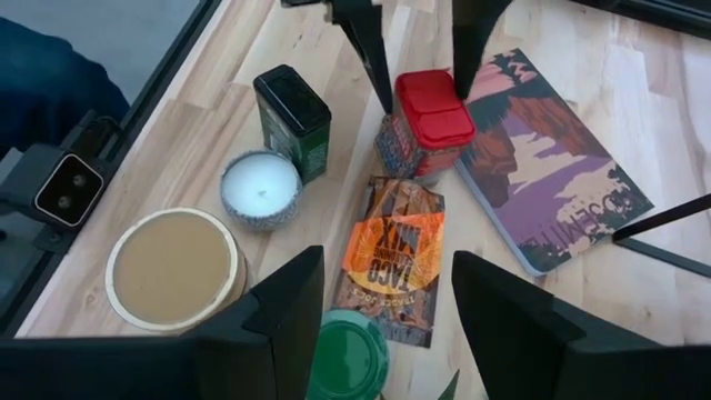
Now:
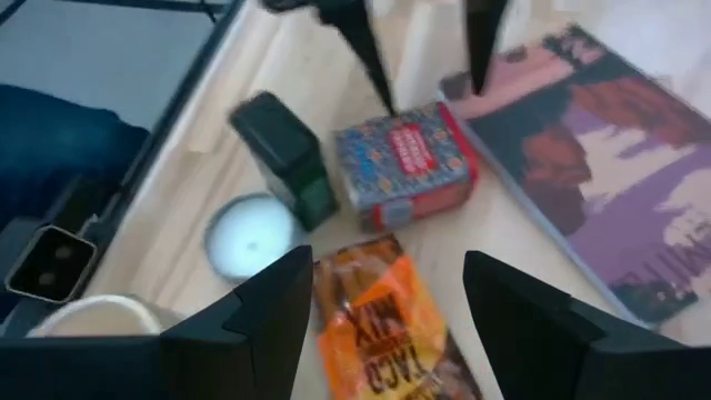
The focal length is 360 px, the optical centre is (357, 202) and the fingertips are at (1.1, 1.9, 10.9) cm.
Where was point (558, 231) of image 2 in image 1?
[489, 205]
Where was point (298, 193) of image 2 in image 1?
[305, 153]
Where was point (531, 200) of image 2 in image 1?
[473, 180]
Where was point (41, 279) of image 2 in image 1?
[60, 201]
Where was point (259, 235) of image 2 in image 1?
[268, 185]
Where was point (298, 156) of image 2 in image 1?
[312, 122]
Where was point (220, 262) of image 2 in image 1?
[233, 203]
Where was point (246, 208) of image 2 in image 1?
[257, 161]
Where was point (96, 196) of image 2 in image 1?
[102, 133]
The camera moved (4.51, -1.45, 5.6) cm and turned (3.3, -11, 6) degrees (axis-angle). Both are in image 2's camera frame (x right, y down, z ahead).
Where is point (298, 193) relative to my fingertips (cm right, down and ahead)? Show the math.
Same point in image 1: (305, 153)
Lens distortion: small
Without the rotation = (305, 153) rotated by (-3.3, 11, -6) degrees = (371, 176)
Shift in x = 371 − 298 = 73 px
Pixels from centre = 371 − 357 = 14 px
Depth = (focal length × move right − pixels from centre × move ahead) ÷ shift = (360 × 4.51 − 14 × 5.6) ÷ 73 = (1623.6 − 78.4) ÷ 73 = 1545.2 ÷ 73 = 21.2 cm
Right of the camera = (x − centre x) × depth ÷ focal length = (298 − 357) × 21.2 ÷ 360 = -3.5 cm
Down from the camera = (y − centre y) × depth ÷ focal length = (193 − 202) × 21.2 ÷ 360 = -0.5 cm
Offset = (right, down, depth) − fingertips = (-3.5, -0.5, 21.2) − (1.1, 1.9, 10.9) = (-4.6, -2.4, 10.3) cm
Between the fingers? no
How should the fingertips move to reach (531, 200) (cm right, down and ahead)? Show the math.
Same point in image 1: (473, 180)
Lens distortion: small
Without the rotation = (473, 180) rotated by (-3.3, 11, -6) degrees = (553, 183)
Shift in x = 553 − 531 = 22 px
Pixels from centre = 553 − 357 = 196 px
Depth = (focal length × move right − pixels from centre × move ahead) ÷ shift = (360 × 4.51 − 196 × 5.6) ÷ 22 = (1623.6 − 1097.6) ÷ 22 = 526 ÷ 22 = 23.9 cm
Right of the camera = (x − centre x) × depth ÷ focal length = (531 − 357) × 23.9 ÷ 360 = 11.6 cm
Down from the camera = (y − centre y) × depth ÷ focal length = (200 − 202) × 23.9 ÷ 360 = -0.1 cm
Offset = (right, down, depth) − fingertips = (11.6, -0.1, 23.9) − (1.1, 1.9, 10.9) = (10.5, -2.0, 13.0) cm
Between the fingers? no
